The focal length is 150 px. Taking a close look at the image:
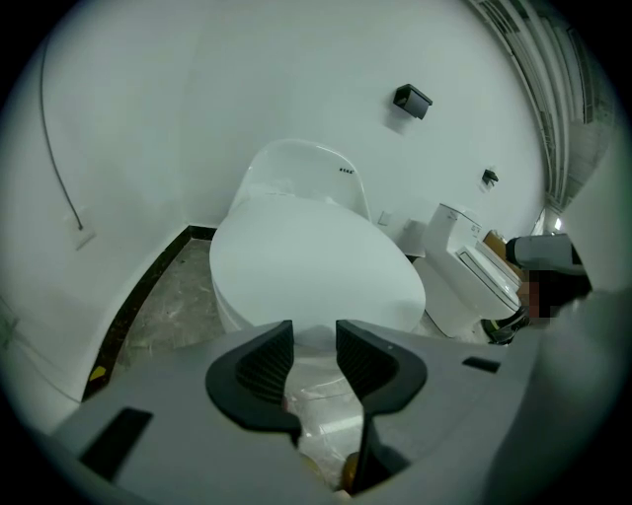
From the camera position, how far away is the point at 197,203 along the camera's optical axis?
71.3 centimetres

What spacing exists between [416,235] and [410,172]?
520mm

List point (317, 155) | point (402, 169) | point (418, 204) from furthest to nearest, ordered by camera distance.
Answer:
point (418, 204) > point (402, 169) > point (317, 155)

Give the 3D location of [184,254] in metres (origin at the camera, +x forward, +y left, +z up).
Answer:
(0.672, 0.717, -0.028)

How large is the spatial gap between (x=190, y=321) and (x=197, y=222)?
1.998 ft

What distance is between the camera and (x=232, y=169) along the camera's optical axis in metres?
0.655

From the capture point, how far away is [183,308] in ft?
1.496

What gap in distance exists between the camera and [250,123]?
0.548 meters

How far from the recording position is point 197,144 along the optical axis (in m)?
0.542

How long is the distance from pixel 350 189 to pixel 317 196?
0.117 m

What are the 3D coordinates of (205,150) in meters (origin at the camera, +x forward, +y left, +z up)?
(0.572, 0.547, 0.505)

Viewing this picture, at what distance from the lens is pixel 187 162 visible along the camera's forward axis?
1.895ft

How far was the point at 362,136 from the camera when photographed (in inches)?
25.42

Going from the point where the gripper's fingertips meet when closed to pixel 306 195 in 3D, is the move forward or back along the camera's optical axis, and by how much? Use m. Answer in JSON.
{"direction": "forward", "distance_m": 0.374}

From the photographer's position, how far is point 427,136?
64.7cm

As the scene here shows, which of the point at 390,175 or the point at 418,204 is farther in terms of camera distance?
the point at 418,204

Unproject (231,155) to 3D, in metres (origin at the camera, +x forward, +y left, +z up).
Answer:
(0.617, 0.412, 0.475)

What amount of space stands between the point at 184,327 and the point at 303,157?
2.391 ft

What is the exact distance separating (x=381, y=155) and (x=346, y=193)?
0.478 metres

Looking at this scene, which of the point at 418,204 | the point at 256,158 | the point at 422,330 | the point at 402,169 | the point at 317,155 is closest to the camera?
the point at 256,158

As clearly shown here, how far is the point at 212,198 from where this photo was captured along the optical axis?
0.717 m

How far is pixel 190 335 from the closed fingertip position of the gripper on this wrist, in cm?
58.2

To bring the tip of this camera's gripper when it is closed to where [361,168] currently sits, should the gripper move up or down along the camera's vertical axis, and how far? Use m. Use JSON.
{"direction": "up", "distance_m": 0.507}

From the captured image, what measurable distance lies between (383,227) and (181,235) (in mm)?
1290

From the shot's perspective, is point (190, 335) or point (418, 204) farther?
point (418, 204)

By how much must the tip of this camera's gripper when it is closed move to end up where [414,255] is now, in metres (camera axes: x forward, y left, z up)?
(1.079, -0.891, -0.001)
